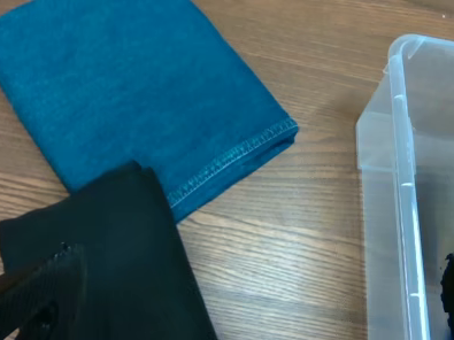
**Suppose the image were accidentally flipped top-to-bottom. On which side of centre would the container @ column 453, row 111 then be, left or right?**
right

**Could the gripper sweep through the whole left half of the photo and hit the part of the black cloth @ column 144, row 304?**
yes

